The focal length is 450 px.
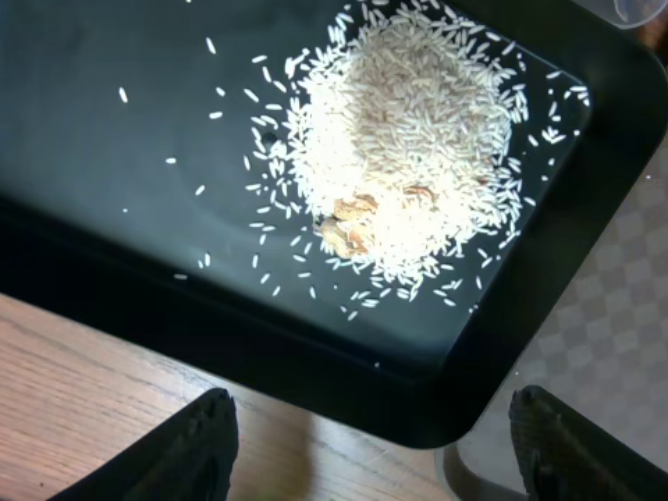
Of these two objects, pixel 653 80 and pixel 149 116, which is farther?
pixel 149 116

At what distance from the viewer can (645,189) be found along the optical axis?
0.200 meters

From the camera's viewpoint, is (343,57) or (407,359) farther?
(407,359)

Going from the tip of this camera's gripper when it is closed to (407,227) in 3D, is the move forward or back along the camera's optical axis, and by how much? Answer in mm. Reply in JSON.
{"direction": "forward", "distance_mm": 114}

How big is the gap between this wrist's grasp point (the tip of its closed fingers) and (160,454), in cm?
4.1

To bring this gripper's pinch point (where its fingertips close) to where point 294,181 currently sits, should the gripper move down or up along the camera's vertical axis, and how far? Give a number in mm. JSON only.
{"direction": "up", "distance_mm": 65}

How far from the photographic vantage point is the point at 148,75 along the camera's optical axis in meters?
0.197

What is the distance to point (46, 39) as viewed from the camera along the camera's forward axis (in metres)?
0.195

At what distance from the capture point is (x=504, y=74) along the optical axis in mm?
187

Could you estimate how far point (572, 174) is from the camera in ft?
0.639

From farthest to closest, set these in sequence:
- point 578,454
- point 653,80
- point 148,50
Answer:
point 148,50, point 653,80, point 578,454

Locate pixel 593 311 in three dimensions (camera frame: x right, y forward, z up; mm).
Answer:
(133, 220, -31)

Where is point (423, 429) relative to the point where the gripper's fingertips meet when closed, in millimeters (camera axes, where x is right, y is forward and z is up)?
(36, 116, -51)

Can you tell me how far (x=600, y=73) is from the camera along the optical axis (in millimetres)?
179

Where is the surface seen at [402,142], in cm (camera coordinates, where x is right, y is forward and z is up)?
(3.0, 19.7, 4.7)

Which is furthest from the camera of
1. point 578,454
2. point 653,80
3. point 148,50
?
point 148,50

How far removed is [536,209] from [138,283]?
0.630ft

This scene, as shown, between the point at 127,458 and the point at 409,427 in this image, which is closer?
the point at 127,458

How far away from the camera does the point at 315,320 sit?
22.9cm

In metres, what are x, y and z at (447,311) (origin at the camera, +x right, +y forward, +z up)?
(0.057, 0.224, -0.031)

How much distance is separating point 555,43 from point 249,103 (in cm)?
13.0

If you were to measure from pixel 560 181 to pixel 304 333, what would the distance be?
0.471ft

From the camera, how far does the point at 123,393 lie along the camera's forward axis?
251 mm

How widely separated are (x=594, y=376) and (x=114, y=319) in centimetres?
23.8

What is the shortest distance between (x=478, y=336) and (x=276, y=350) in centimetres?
10.0

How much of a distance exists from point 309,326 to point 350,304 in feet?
0.078

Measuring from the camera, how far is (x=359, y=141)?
0.198 m
